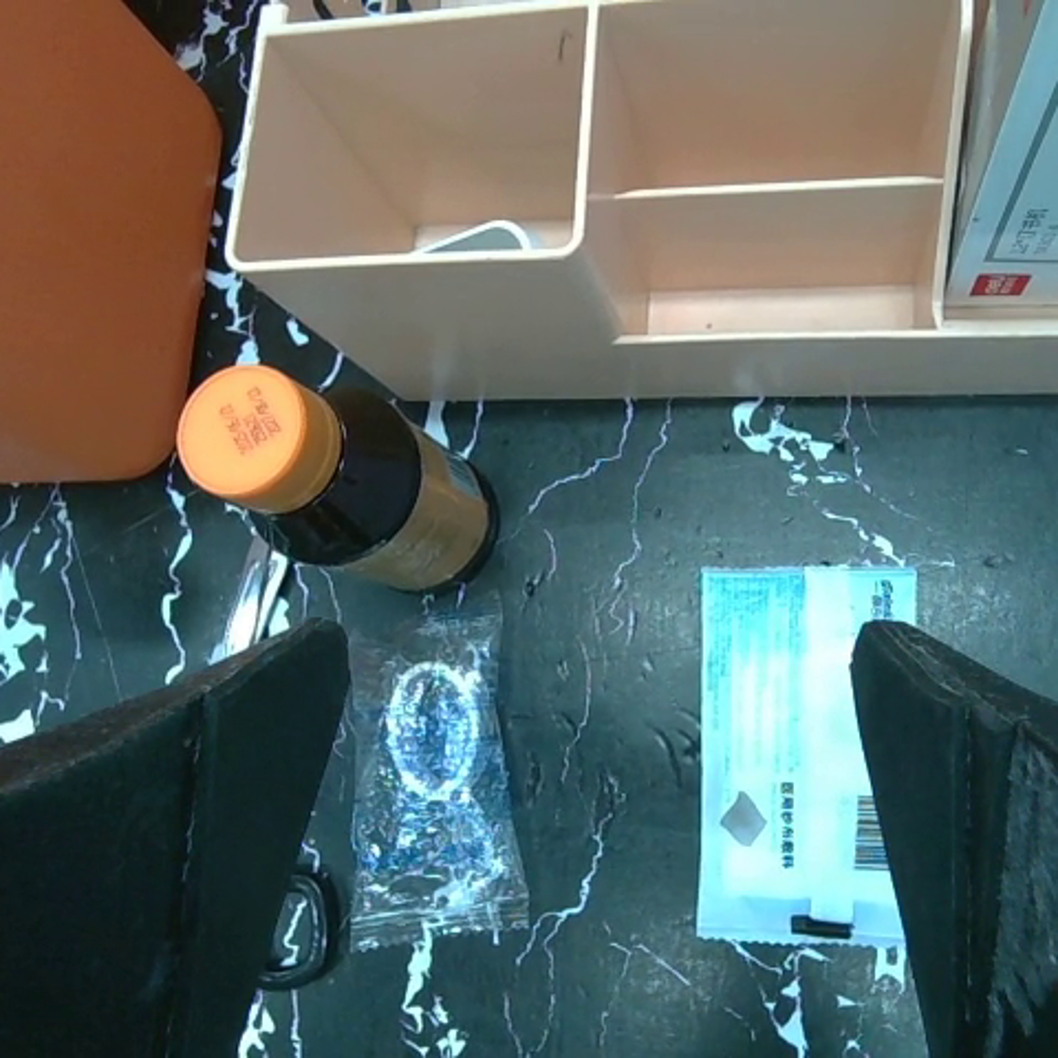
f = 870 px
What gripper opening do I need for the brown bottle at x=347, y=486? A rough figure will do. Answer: 4 cm.
